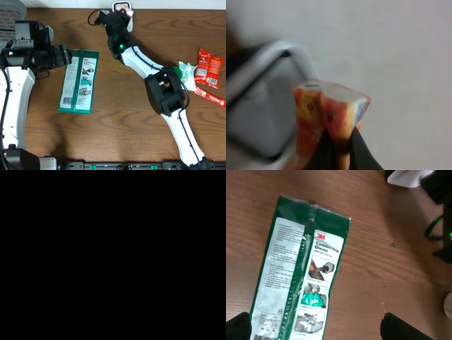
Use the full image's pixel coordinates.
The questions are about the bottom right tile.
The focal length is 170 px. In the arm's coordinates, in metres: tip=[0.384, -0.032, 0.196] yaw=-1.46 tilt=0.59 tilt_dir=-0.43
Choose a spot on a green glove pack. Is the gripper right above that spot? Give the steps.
Green glove pack: at (298, 273)
Spot straight below the gripper: (276, 287)
Gap right in the image ≈ 0.037 m
Gap up in the image ≈ 0.022 m
Image right, in the arm's axes = (cos(yaw), sin(yaw)) = (cos(-1.46), sin(-1.46)) = (0.111, -0.994)
Image up, in the arm's axes = (-sin(yaw), cos(yaw)) = (0.994, 0.111)
Move = gap right · image right + gap up · image up = 0.037 · (0.111, -0.994) + 0.022 · (0.994, 0.111) = (0.026, -0.034) m
Goal = tip + move = (0.384, -0.032) + (0.026, -0.034) = (0.410, -0.066) m
Distance to move = √(0.026² + (-0.034)²) = 0.043 m
Lined up (within 0.02 m)? 0.043 ≥ 0.02, so no
